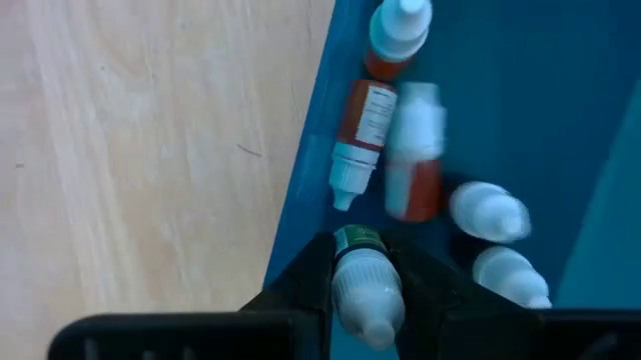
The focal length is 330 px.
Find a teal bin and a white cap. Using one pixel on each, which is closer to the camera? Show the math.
Teal bin: at (531, 61), depth ~ 12.4 cm
White cap: at (366, 281), depth ~ 7.3 cm
Depths: 7.3 < 12.4
Answer: white cap
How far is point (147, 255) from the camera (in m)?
0.141
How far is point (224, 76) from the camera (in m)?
0.132
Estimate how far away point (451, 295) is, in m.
0.063
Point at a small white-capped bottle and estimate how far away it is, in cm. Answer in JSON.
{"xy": [504, 273], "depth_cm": 10.8}
